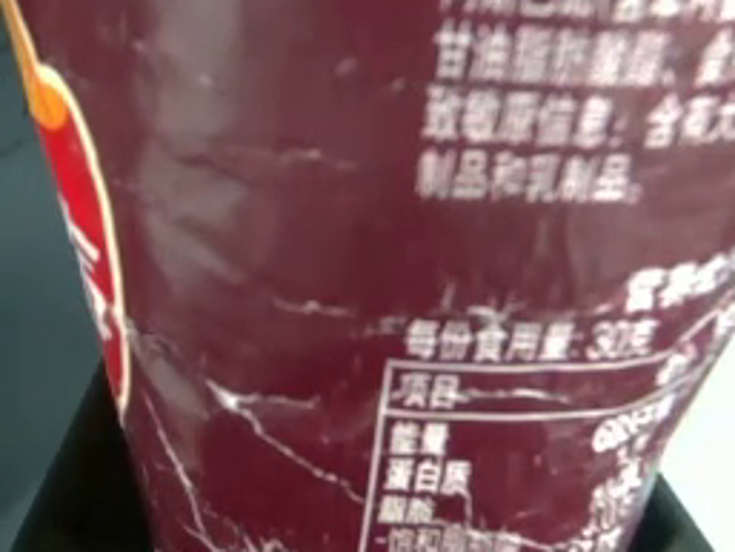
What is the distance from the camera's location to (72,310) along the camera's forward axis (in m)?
0.40

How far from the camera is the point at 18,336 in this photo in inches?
14.86

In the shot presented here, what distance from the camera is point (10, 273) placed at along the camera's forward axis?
1.306 feet

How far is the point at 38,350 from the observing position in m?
0.38

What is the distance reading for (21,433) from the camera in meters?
0.35
